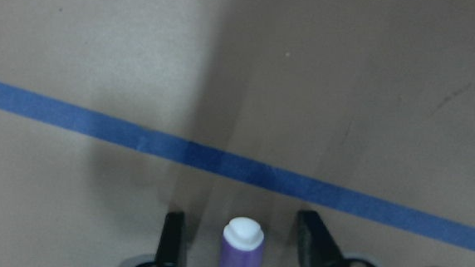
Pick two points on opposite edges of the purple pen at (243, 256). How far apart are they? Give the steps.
Physical span ≈ 1.5 cm
Edge pixels: (221, 254), (261, 258)
Apparent span = sqrt((261 - 221)^2 + (258 - 254)^2) = 40 px
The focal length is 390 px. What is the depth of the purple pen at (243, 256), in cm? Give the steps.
Depth = focal length * physical span / apparent span = 390 * 1.5 / 40 = 14.6 cm
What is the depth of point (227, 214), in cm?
15.1
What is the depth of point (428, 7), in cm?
13.0
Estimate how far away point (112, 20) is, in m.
0.130
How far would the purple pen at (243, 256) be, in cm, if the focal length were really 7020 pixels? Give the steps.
Depth = focal length * physical span / apparent span = 7020 * 1.5 / 40 = 263.2 cm
